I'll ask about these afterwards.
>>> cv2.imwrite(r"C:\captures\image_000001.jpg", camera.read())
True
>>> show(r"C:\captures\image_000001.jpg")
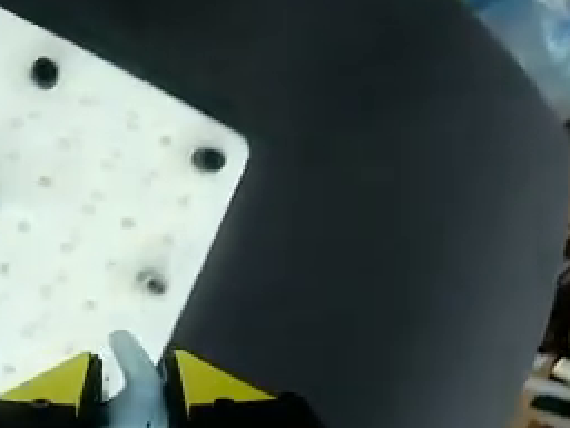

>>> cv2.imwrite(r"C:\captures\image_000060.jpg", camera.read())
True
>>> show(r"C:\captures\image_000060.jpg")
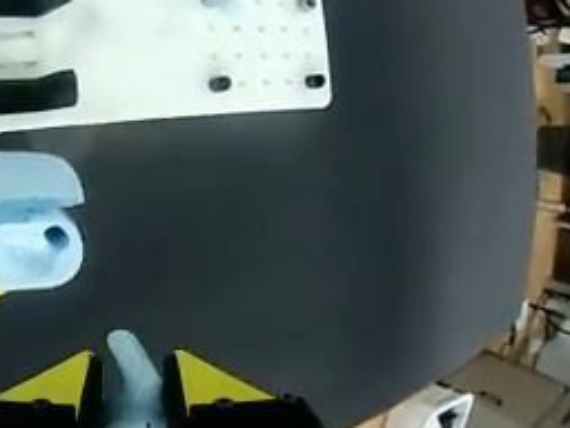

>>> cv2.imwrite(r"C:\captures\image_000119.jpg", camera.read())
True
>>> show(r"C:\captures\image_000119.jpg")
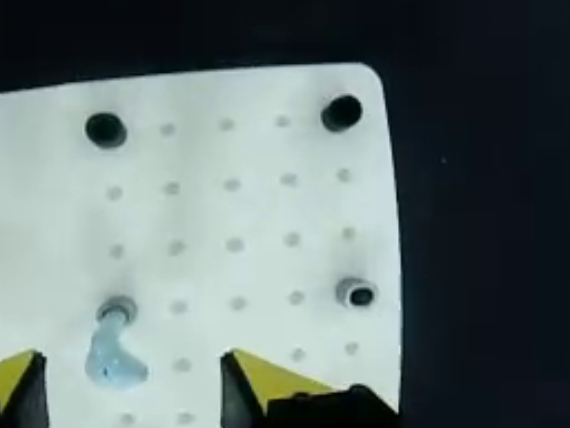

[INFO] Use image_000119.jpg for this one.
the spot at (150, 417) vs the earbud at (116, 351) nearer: The earbud at (116, 351)
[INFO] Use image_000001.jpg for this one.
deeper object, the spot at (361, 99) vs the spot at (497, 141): The spot at (497, 141)
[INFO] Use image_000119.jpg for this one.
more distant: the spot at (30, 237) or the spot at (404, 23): The spot at (404, 23)
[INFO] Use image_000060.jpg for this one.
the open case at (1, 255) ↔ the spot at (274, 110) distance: 25 cm
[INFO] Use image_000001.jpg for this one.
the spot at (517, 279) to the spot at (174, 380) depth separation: 27 cm
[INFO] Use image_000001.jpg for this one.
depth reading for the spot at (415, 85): 29 cm
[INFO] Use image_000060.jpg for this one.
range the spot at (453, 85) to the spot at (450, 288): 22 cm
